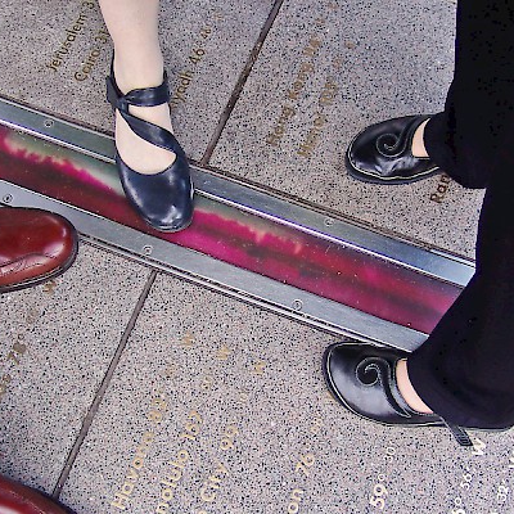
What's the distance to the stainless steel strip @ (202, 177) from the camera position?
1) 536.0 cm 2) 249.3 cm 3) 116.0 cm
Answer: 3
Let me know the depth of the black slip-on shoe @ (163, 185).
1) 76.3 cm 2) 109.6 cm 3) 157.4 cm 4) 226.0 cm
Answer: 2
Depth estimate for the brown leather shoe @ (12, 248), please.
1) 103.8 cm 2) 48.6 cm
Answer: 1
